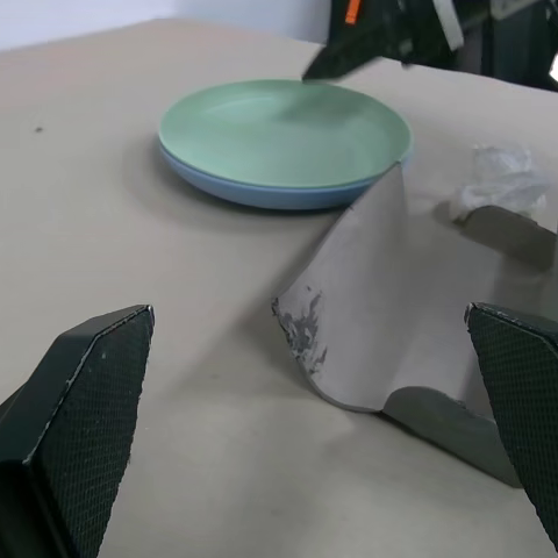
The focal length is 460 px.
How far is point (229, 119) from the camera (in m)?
0.390
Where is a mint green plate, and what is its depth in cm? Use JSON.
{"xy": [266, 133], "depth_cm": 38.4}
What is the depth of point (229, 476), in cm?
15.2
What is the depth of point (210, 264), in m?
0.246
